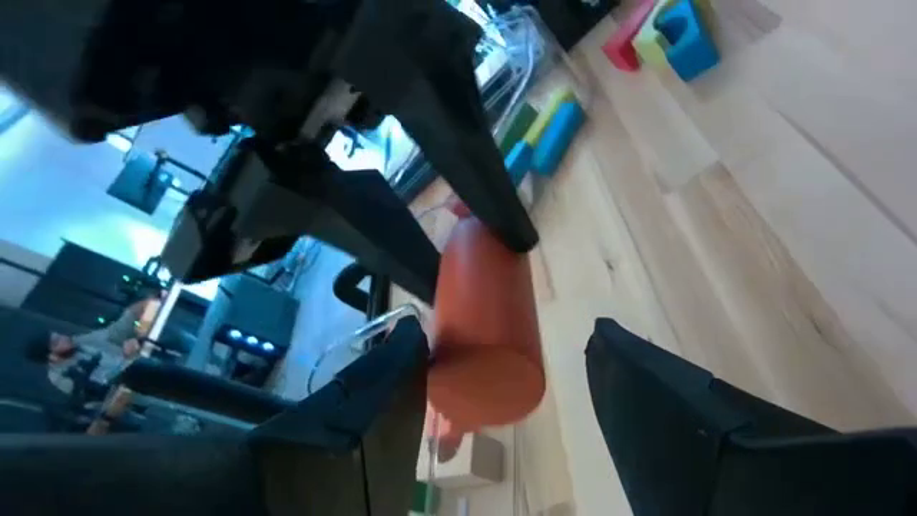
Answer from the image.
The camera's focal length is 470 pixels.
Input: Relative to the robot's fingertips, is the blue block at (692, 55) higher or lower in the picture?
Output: Higher
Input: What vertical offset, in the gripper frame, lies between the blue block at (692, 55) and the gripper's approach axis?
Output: 85 mm up
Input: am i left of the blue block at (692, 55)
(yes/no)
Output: Yes
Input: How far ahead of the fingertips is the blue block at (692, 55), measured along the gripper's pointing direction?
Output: 300 mm
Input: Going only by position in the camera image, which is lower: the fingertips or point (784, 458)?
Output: Point (784, 458)
